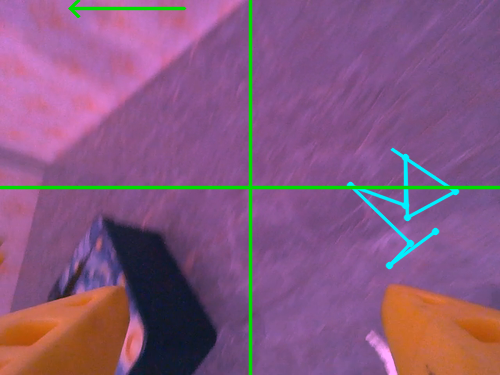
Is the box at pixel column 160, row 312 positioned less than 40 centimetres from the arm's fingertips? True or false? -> True
